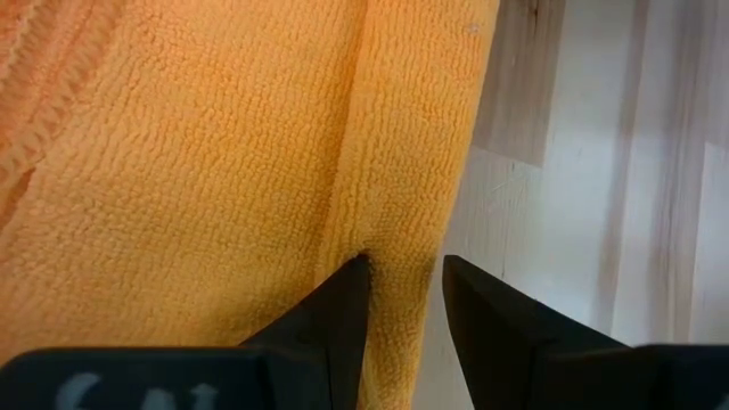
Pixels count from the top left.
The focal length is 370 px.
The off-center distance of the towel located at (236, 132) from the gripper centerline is 4.4 cm left.
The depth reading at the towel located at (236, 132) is 9.4 cm.
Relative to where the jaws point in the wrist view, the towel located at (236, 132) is 4.2 cm up.
